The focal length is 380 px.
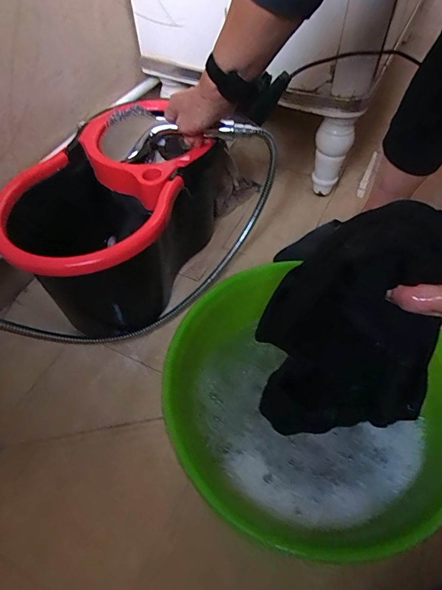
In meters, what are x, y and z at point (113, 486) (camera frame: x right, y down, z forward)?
(-0.147, 0.261, 0.529)

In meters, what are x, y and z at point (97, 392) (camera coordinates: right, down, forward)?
(-0.196, 0.153, 0.607)

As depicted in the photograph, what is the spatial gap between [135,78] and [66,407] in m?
0.64

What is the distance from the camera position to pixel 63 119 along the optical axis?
0.67 m

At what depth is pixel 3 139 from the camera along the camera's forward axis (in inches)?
22.79

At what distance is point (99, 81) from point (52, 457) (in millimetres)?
646

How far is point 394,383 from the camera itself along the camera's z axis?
34.6cm

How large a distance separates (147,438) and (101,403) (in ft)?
0.30

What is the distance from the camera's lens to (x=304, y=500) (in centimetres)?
43.9

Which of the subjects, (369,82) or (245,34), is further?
(369,82)

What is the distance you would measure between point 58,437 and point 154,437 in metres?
0.14

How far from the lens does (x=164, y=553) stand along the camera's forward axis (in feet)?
1.59

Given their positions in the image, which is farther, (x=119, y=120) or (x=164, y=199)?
(x=119, y=120)

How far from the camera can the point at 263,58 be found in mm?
449

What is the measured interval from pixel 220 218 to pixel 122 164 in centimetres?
26.6

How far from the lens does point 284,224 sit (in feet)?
2.70

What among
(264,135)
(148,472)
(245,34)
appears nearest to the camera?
(245,34)

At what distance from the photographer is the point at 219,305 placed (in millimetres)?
555

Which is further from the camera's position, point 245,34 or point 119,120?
point 119,120

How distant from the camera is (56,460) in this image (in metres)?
0.54

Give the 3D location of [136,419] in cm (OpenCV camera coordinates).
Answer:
(-12.9, 19.0, 58.9)

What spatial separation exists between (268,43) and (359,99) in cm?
31.0

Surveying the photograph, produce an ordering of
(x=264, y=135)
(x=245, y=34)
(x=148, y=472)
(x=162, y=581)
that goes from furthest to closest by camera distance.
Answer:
(x=264, y=135) > (x=148, y=472) > (x=162, y=581) > (x=245, y=34)
